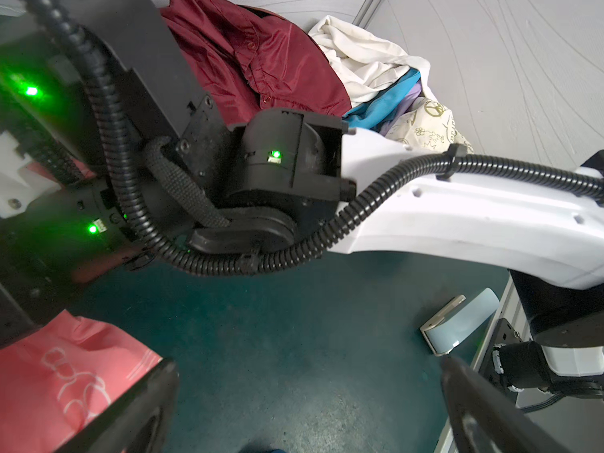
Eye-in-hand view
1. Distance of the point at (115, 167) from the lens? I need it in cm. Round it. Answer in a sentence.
Looking through the camera, the point at (115, 167) is about 11 cm away.
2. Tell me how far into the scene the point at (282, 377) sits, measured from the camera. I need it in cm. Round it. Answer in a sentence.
Seen from the camera, the point at (282, 377) lies at a depth of 29 cm.
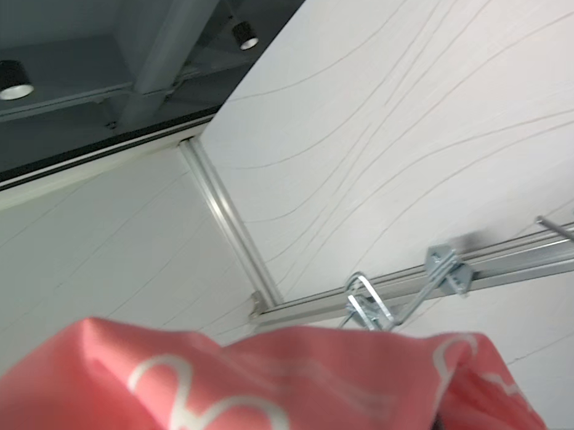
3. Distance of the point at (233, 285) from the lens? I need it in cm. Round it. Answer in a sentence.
Looking through the camera, the point at (233, 285) is about 87 cm away.
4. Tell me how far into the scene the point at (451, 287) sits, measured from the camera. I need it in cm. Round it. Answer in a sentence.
Seen from the camera, the point at (451, 287) lies at a depth of 47 cm.
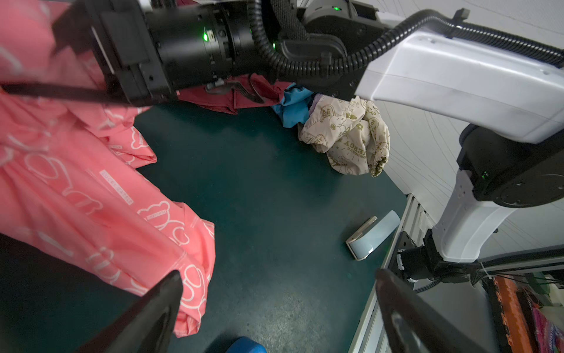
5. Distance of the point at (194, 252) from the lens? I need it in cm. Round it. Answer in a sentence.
Looking through the camera, the point at (194, 252) is about 23 cm away.
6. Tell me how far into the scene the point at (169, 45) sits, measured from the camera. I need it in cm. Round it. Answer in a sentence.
Seen from the camera, the point at (169, 45) lies at a depth of 15 cm.
